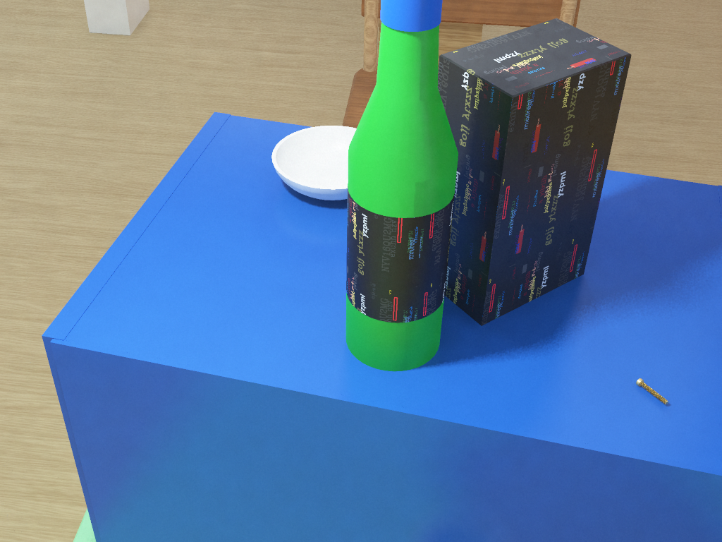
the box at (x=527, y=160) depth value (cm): 53.6
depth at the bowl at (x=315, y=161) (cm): 74.6
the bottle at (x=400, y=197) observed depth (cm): 48.9
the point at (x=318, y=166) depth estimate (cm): 74.2
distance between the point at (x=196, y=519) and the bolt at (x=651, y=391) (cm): 32.8
